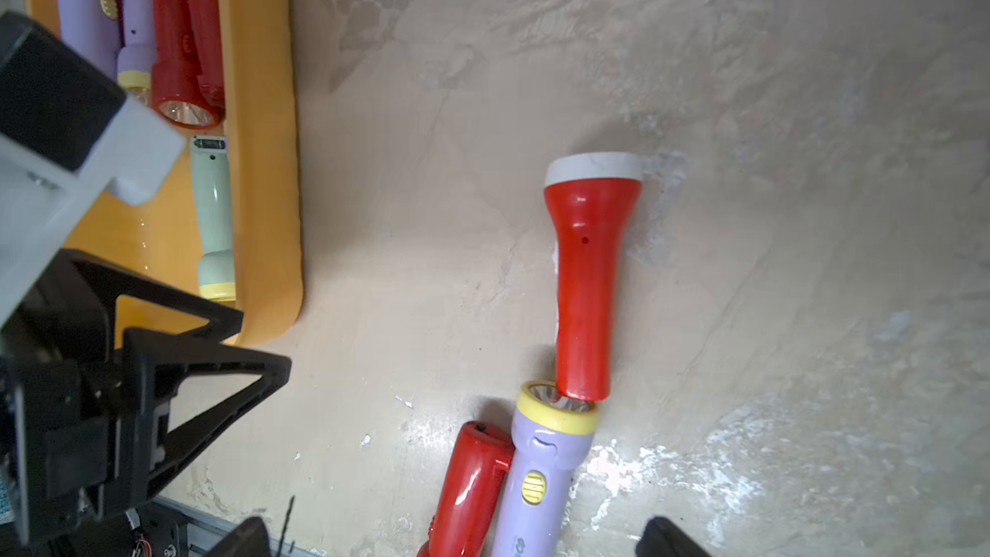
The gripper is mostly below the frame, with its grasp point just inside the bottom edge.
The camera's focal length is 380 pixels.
<question>How far ahead of the fingertips, along the approach axis, is the red flashlight at pixel <593, 182> (inches)? Tell me briefly.</question>
<answer>That'd be 5.0 in.</answer>
<question>In the wrist-mounted camera's picture, how far above or below the tool's aim does the red flashlight at pixel <593, 182> appear (inches)? Tell me briefly.</question>
<answer>A correction of 2.5 in up.</answer>
<question>Should the TCP slide left or right to align with the red flashlight at pixel <593, 182>? Tell me briefly.</question>
<answer>Should be right.</answer>
